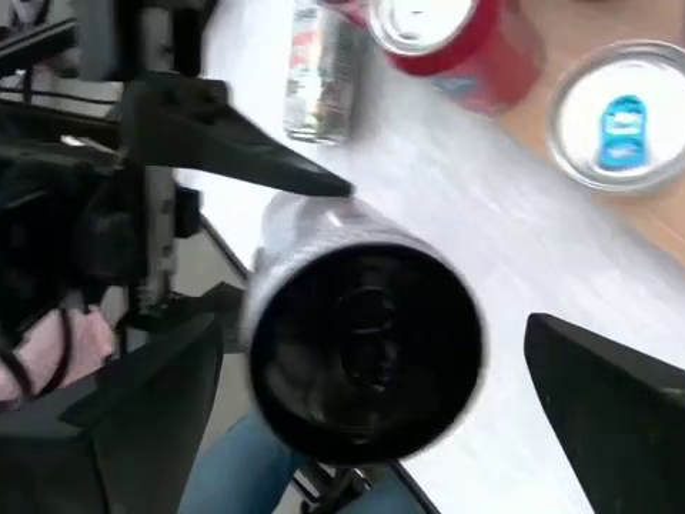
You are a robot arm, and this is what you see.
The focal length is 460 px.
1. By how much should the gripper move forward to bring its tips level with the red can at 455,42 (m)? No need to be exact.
0.13
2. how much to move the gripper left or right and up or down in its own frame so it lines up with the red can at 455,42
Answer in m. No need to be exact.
0.04 right, 0.07 up
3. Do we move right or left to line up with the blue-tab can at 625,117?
right
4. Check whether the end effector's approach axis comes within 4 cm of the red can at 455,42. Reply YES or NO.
NO
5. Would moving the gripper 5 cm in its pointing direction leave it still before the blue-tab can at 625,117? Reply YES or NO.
YES
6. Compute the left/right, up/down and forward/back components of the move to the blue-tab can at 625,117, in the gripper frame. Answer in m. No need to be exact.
0.09 right, 0.05 up, 0.07 forward
